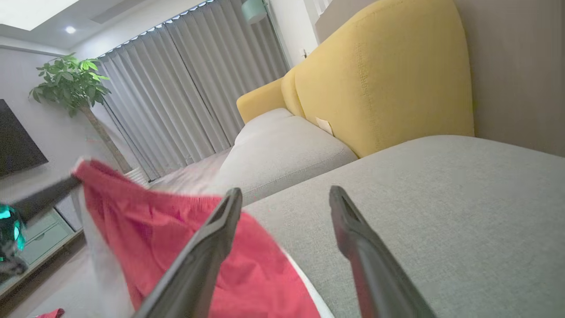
How far from the camera would you say the spot at x=456, y=54 is? Answer: 52.1 cm.
Depth to the spot at x=394, y=212, please. Answer: 28.0 cm.
Which has the lower depth value, the spot at x=440, y=289 or the spot at x=328, y=227? Answer: The spot at x=440, y=289.
Find the depth of the spot at x=78, y=270. Answer: 155.2 cm.
how far away is the spot at x=137, y=80 from the camera in this shot Answer: 336.2 cm.
How far from the camera would you say the spot at x=221, y=65 is? Answer: 340.9 cm.
